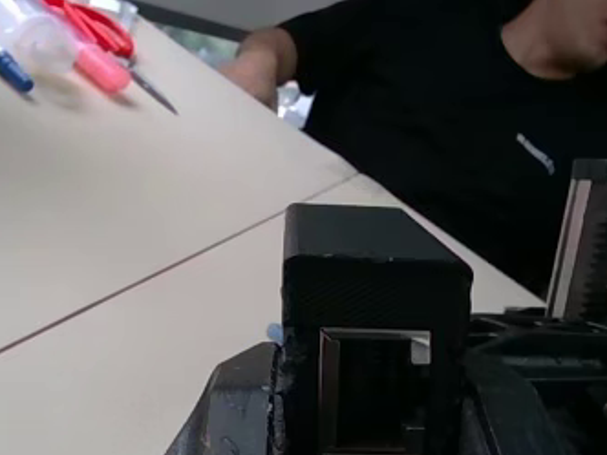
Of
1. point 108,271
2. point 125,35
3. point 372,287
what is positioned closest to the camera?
point 372,287

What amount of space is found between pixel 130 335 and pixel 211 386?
23.8 cm

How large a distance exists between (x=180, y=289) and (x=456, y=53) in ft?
2.414

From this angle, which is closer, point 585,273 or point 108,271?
point 585,273

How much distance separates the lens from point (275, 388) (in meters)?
0.081

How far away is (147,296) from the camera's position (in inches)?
13.49

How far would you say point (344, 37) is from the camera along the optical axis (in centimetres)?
103.1

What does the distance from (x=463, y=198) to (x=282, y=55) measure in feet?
0.965

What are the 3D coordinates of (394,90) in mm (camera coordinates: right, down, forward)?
(120, -181, 994)

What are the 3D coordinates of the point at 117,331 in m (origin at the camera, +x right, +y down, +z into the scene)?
(-0.080, 0.045, 0.307)

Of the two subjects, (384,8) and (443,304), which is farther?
(384,8)

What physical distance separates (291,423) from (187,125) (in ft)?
1.681

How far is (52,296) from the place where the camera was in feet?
0.996

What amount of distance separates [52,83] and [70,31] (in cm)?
3.7

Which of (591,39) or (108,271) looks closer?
(108,271)

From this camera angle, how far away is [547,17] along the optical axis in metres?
0.964

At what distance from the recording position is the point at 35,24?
1.561 feet

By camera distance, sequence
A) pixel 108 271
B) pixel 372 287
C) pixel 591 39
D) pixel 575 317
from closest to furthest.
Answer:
pixel 372 287 < pixel 575 317 < pixel 108 271 < pixel 591 39

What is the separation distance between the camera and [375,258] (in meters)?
0.082

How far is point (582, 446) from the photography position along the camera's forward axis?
0.151 m

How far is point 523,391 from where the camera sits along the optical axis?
8.3 cm

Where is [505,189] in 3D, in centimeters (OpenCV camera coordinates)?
(25.9, -4.8, 94.7)

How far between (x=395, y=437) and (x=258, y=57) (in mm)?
850
